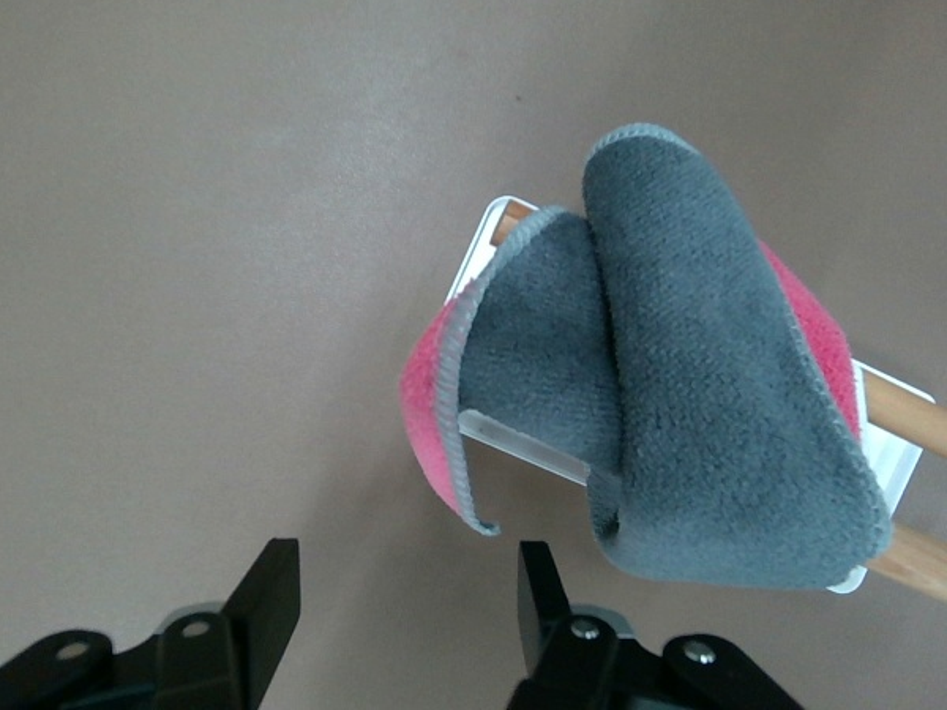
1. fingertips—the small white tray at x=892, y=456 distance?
259 mm.
